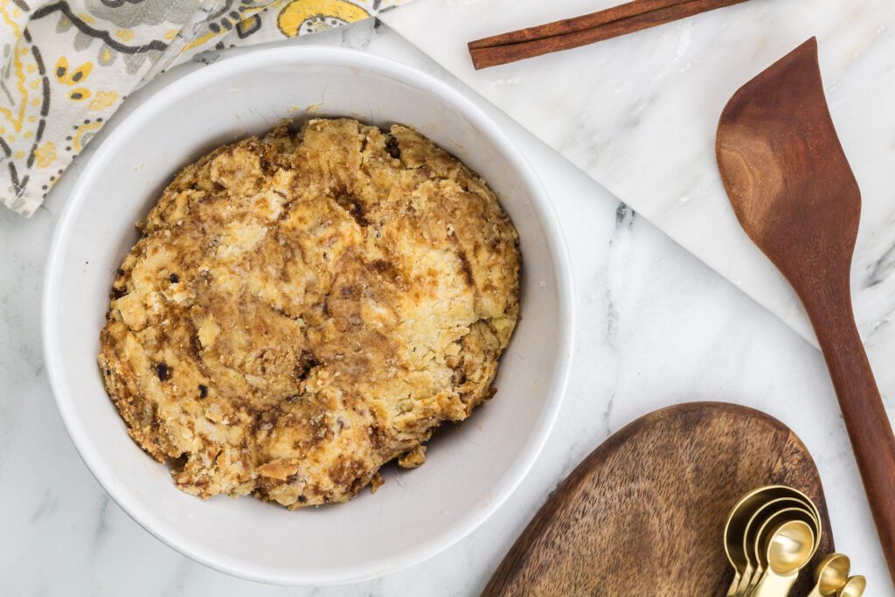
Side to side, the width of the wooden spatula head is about 6.0 centimetres.
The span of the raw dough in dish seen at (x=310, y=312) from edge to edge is 17.6 centimetres.
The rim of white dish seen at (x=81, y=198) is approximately 21.1 centimetres in width.
